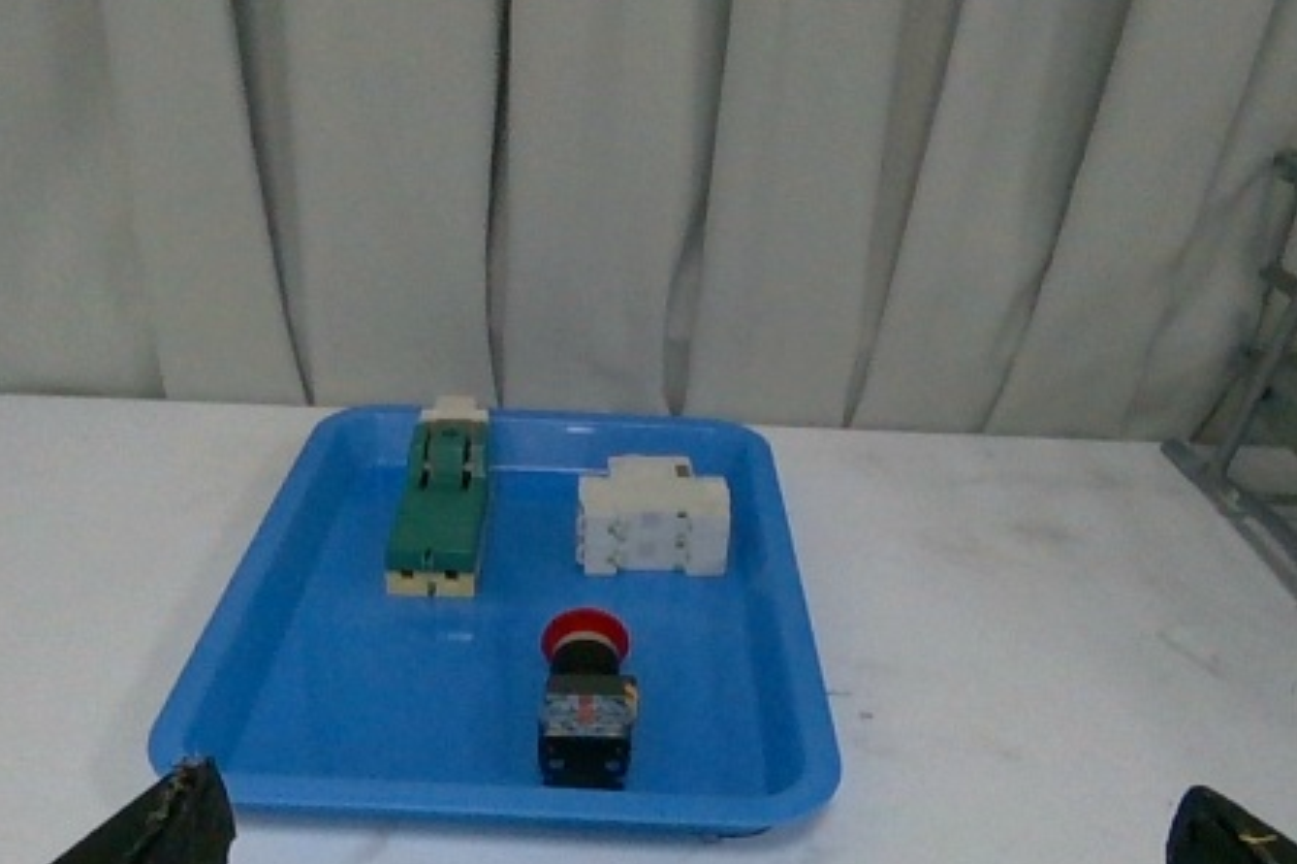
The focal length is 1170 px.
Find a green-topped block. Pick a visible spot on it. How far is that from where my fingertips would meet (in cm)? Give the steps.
Where the fingertips would meet: pixel (676, 776), depth ~ 10.2 cm
Green-topped block: pixel (437, 498), depth ~ 60.9 cm
Ahead = object depth - fingertip depth = 60.9 - 10.2 = 50.7 cm
Right of the fingertips ~ -8.1 cm
Down from the fingertips ~ -3.9 cm
Straight-line distance = sqrt(ahead**2 + right**2 + down**2) = sqrt(50.7**2 + (-8.1)**2 + (-3.9)**2) = 51.5 cm
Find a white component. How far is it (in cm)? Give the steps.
Location: (655, 519)
Edges: (580, 514), (731, 514)
Apparent size = 731 - 580 = 151 px
Real size ~ 7.6 cm
Depth = focal length * real size / apparent size = 1170 * 7.6 / 151 = 58.9 cm
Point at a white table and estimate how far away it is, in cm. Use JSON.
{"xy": [1042, 775], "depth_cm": 48.7}
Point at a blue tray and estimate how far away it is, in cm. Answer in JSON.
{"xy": [344, 676], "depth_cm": 53.1}
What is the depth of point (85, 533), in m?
0.628
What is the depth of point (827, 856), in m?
0.447
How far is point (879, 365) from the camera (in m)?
0.717
